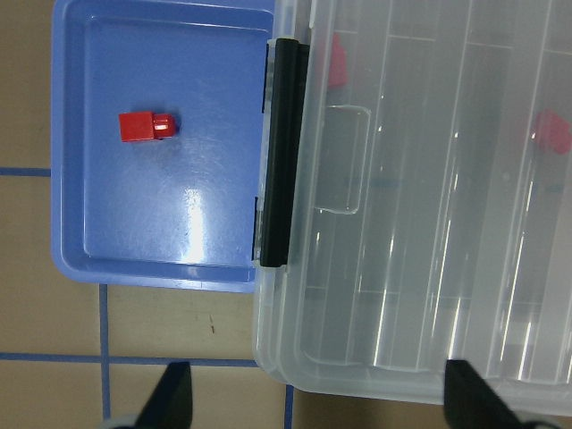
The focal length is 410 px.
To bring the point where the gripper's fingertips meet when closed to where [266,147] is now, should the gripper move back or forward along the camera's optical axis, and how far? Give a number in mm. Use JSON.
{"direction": "forward", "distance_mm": 170}

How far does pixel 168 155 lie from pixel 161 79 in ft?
0.29

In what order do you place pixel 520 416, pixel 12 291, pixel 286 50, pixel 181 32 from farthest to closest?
pixel 12 291 → pixel 181 32 → pixel 520 416 → pixel 286 50

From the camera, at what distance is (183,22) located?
18.72 inches

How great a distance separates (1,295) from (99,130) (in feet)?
0.81

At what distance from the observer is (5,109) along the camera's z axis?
1.607ft

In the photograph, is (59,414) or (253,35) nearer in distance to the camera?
(253,35)

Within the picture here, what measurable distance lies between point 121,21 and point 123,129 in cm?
12.9

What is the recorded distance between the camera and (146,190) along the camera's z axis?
0.50m

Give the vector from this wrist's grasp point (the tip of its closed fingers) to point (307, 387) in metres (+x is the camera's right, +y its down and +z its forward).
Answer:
(0.003, 0.088, 0.188)

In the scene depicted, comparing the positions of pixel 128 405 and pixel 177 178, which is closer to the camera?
pixel 177 178

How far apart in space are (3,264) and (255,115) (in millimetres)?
365

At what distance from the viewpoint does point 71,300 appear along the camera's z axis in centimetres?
52.0

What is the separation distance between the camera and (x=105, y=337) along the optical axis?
20.72 inches

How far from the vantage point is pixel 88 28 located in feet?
1.56

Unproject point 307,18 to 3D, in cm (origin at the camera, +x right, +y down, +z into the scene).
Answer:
(1.4, -15.4, 32.5)

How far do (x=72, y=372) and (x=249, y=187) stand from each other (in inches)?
13.12

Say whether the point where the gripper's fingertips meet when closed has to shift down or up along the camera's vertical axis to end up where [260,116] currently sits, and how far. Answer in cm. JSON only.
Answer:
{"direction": "up", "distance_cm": 17.5}

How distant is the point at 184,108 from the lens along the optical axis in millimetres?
490

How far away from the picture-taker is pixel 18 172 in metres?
0.50

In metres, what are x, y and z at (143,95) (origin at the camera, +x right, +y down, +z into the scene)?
(-0.172, -0.140, 0.487)

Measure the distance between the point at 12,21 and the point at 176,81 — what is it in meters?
0.20

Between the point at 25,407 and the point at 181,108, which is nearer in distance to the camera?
the point at 181,108

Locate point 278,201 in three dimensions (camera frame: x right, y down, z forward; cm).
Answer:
(-0.9, -1.0, 33.2)

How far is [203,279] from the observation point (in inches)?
19.60

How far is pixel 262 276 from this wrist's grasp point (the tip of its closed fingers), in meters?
0.18

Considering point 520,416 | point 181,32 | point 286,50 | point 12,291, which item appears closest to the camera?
point 286,50
